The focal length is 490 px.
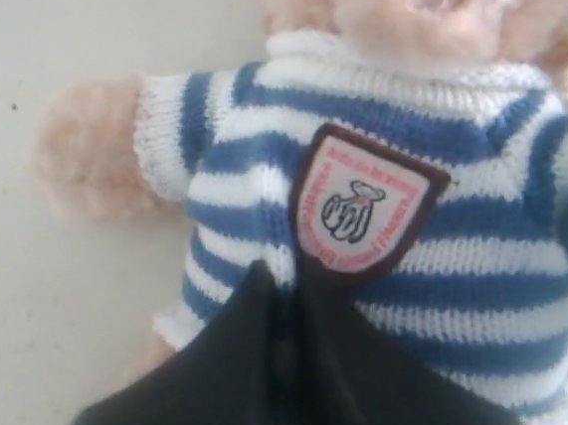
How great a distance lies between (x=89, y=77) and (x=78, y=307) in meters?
0.09

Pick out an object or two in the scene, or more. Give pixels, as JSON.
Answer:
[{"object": "shield badge", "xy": [361, 201]}]

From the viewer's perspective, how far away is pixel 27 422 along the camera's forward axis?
187 millimetres

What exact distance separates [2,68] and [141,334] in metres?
0.12

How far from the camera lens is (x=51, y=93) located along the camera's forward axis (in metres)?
0.20

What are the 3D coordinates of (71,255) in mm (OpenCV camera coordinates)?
(-83, 17, 194)

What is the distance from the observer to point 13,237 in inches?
7.61

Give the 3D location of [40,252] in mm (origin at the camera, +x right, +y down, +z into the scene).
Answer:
(-95, 15, 194)

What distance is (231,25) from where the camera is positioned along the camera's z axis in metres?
0.21

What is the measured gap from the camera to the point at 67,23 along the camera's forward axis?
8.04 inches

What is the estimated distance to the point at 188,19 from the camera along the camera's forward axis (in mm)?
209

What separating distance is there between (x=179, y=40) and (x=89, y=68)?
0.04m

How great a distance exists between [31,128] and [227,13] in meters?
0.10

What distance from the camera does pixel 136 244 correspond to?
0.20 m

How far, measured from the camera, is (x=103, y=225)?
0.646 feet
